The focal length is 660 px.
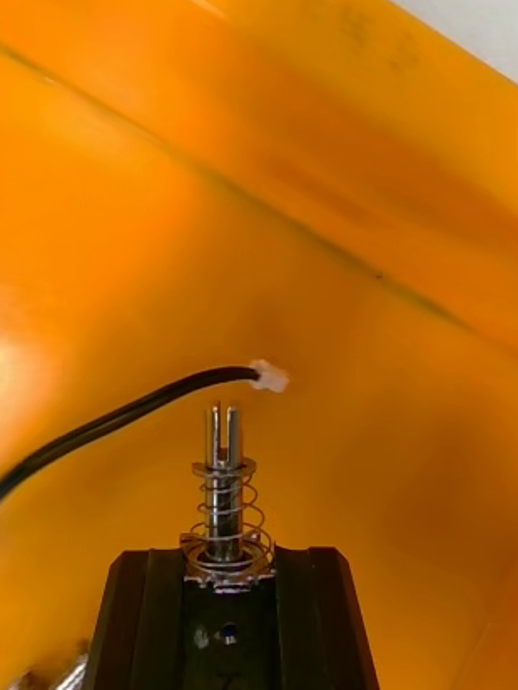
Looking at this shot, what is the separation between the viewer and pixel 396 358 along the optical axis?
0.159m

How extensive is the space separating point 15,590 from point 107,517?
0.081 feet

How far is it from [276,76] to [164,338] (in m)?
0.075

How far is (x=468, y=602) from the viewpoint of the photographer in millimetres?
170

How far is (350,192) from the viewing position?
0.115 m

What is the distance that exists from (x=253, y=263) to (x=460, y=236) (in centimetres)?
5.3

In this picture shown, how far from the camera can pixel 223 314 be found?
149 millimetres

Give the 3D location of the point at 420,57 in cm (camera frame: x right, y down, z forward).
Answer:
(2.1, -3.8, 8.4)

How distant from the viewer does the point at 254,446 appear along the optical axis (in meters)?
0.154

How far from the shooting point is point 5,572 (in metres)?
0.146

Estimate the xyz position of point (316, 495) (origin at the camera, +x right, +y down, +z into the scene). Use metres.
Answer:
(0.013, 0.034, 0.159)

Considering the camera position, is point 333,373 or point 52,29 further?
point 333,373

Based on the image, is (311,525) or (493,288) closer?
(493,288)

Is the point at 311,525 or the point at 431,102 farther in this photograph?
the point at 311,525

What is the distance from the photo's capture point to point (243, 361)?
15.1cm

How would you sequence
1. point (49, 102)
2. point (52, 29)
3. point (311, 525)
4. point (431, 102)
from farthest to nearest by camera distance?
point (311, 525), point (49, 102), point (52, 29), point (431, 102)

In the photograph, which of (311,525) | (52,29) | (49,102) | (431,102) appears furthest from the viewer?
(311,525)

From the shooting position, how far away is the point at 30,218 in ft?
0.454

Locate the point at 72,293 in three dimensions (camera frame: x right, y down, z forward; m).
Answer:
(-0.041, -0.011, 0.142)

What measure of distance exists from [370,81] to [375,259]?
0.225ft

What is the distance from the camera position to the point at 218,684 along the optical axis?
0.098 metres
